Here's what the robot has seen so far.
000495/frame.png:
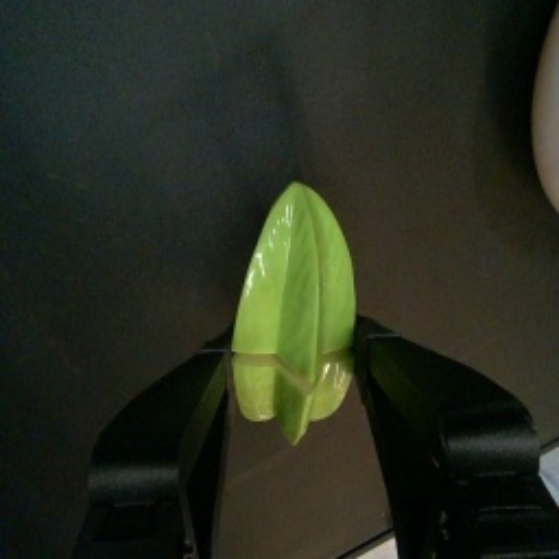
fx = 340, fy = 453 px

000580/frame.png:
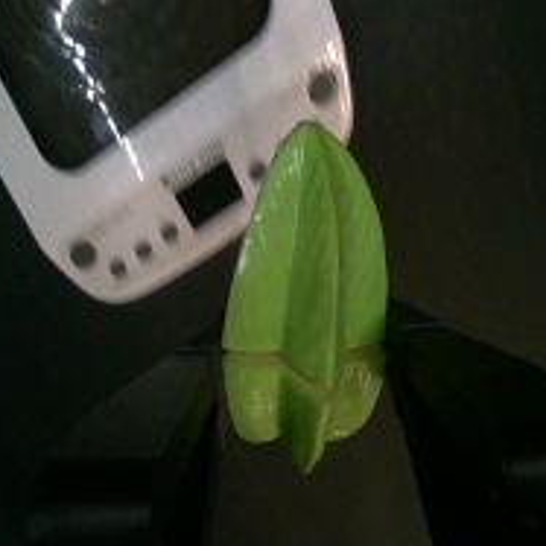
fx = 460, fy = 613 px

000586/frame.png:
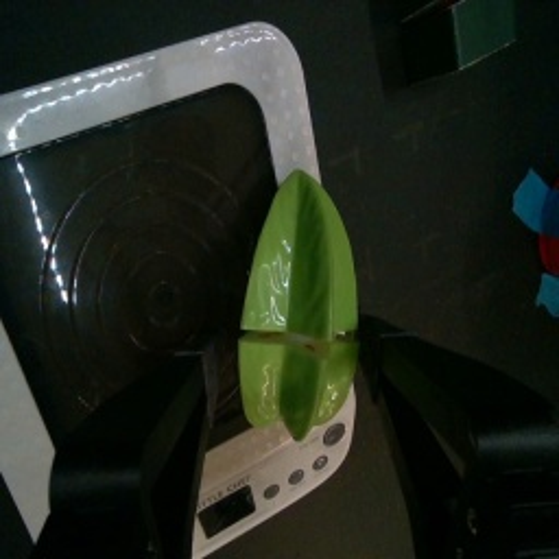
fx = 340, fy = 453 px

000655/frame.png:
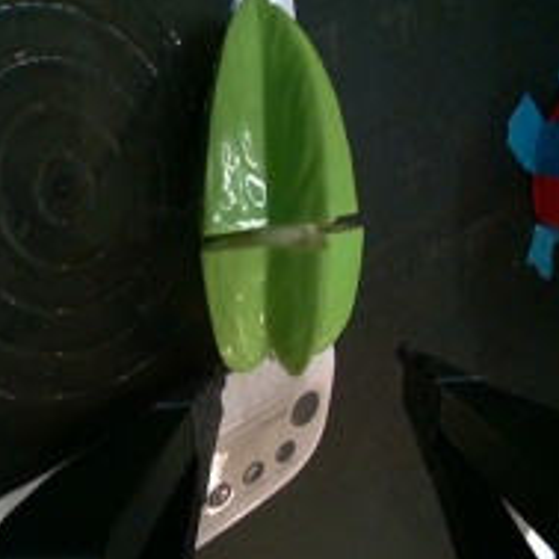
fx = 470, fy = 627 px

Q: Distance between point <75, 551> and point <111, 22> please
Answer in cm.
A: 10.7
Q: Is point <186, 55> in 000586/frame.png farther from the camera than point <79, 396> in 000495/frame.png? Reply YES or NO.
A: NO.
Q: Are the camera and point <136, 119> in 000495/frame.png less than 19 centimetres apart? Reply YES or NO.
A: YES.
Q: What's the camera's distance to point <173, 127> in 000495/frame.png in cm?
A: 14.3
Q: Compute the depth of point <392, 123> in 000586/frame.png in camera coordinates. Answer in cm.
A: 20.9
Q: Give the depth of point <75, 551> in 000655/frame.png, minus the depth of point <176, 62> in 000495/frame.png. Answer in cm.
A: -6.5
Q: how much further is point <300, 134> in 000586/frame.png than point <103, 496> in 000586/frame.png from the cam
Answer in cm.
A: 8.8
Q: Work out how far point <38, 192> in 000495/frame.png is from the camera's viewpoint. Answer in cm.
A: 14.4
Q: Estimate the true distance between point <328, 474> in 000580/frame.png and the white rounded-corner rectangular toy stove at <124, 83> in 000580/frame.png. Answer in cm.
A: 20.9
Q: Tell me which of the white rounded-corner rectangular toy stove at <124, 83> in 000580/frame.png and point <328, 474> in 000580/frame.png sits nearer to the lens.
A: white rounded-corner rectangular toy stove at <124, 83> in 000580/frame.png
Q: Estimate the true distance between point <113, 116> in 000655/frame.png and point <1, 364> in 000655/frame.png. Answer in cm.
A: 6.2
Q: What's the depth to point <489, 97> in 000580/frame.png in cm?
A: 22.3
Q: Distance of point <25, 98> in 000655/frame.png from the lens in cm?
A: 12.7
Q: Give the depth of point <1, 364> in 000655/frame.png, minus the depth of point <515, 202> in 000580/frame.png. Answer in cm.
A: -10.5
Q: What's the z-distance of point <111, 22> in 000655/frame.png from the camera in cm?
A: 13.4
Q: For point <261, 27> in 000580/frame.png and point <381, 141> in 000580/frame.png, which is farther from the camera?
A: point <381, 141> in 000580/frame.png
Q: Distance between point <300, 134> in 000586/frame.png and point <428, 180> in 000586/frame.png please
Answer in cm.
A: 11.2
